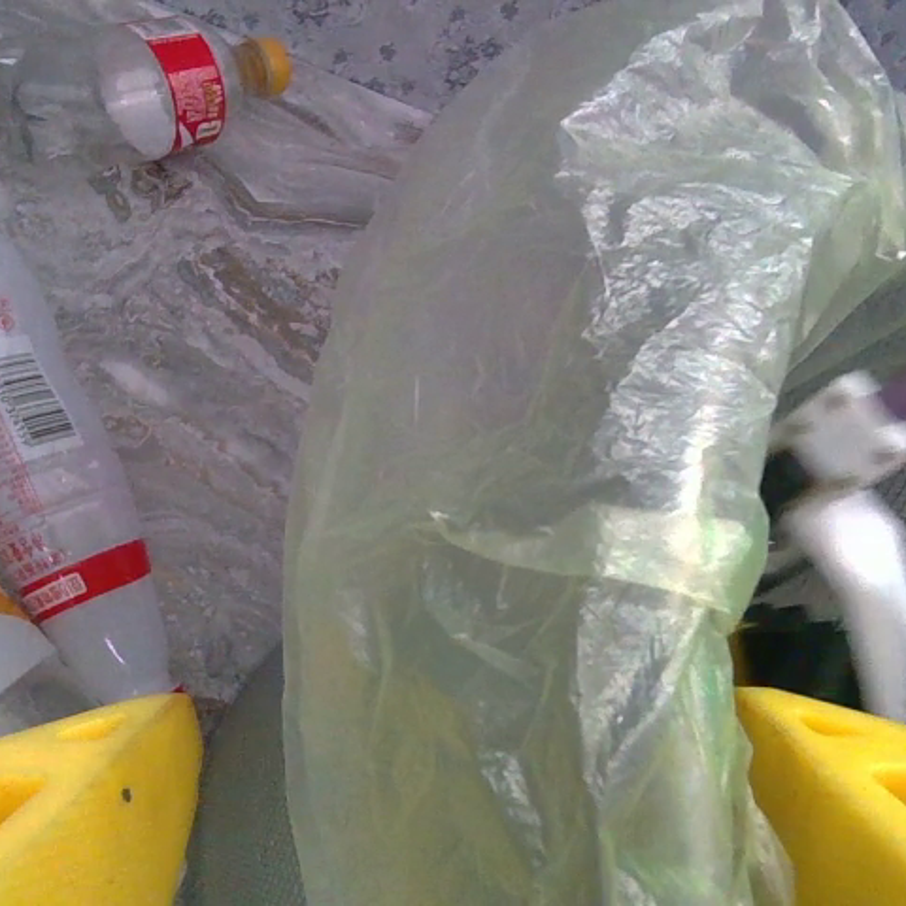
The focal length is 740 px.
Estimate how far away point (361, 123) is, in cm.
49.1
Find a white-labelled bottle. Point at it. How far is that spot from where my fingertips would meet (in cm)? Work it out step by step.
Where the fingertips would meet: at (455, 732), depth ~ 9.3 cm
White-labelled bottle: at (131, 93), depth ~ 34.4 cm
Ahead = object depth - fingertip depth = 34.4 - 9.3 = 25.1 cm
Right of the fingertips ~ -14.9 cm
Down from the fingertips ~ -20.4 cm
Total distance = sqrt(ahead**2 + right**2 + down**2) = sqrt(25.1**2 + (-14.9)**2 + (-20.4)**2) = 35.6 cm
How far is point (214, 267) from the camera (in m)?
0.391
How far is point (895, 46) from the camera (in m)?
0.541
